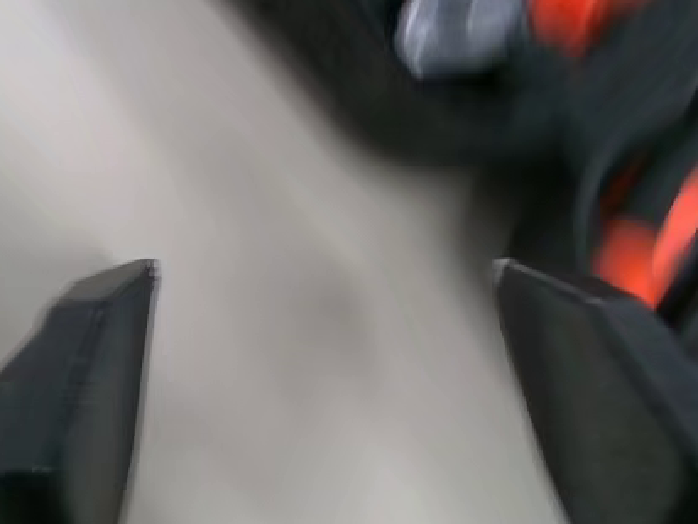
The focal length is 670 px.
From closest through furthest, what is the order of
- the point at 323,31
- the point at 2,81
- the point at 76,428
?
the point at 76,428, the point at 2,81, the point at 323,31

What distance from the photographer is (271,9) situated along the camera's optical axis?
14.6 cm

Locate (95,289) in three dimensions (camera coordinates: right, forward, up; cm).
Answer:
(-3.4, 8.8, -0.4)

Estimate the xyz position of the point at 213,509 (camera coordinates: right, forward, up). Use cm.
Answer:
(-2.2, 10.6, -4.0)

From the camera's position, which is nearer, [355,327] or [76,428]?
[76,428]

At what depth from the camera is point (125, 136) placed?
0.123 meters

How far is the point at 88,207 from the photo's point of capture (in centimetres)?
11.4

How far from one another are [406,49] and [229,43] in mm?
38

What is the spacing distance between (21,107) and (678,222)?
14.4cm

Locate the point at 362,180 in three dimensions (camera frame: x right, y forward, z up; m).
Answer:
(0.003, 0.145, 0.018)

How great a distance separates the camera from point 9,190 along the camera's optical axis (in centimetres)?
10.8

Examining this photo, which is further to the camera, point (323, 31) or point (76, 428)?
point (323, 31)

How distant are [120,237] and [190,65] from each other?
42mm

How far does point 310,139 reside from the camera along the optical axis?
0.142m

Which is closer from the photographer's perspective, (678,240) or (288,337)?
(288,337)

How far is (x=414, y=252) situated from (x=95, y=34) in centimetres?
7.9

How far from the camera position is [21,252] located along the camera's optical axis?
0.105m

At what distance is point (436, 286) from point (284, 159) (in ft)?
0.136

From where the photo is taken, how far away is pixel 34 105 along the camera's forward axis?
116 millimetres

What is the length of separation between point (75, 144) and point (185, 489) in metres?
0.064

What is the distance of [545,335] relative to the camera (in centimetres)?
9.3

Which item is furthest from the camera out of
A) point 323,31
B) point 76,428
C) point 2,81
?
point 323,31

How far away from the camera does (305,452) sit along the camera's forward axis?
11.9cm
